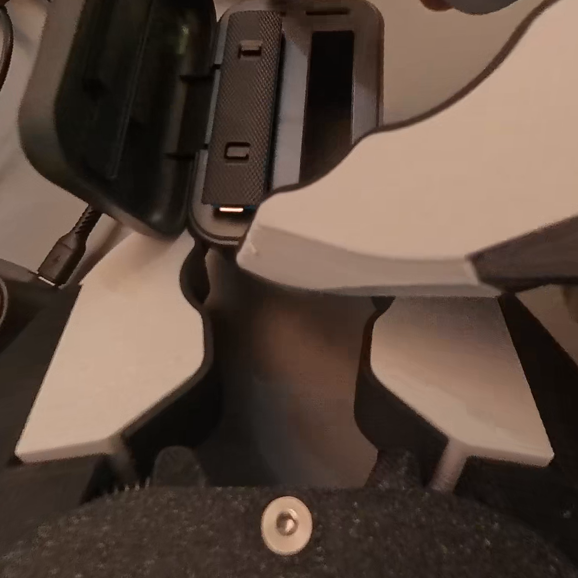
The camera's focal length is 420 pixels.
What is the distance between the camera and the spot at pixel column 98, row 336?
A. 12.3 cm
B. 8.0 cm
B
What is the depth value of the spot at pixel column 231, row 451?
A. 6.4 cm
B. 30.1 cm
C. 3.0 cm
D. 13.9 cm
D
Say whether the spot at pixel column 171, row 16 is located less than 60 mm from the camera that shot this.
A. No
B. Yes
A
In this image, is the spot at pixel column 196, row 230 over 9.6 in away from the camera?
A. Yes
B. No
B
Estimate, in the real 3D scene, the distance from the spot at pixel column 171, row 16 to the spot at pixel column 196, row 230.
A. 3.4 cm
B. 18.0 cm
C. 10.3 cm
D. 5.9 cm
D
